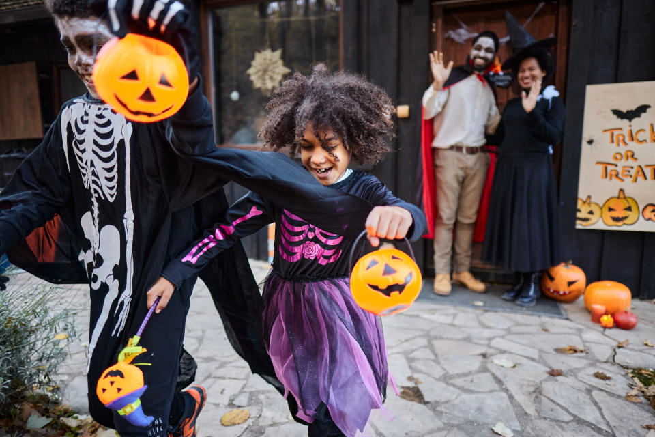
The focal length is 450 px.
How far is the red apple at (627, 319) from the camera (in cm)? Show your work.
Opposite edges: (613, 320), (637, 320)
True size ≈ 19.9 cm
Size in pixels = 637 - 613 = 24 px
Depth = focal length * true size / size in pixels = 450 * 19.9 / 24 = 373.1 cm
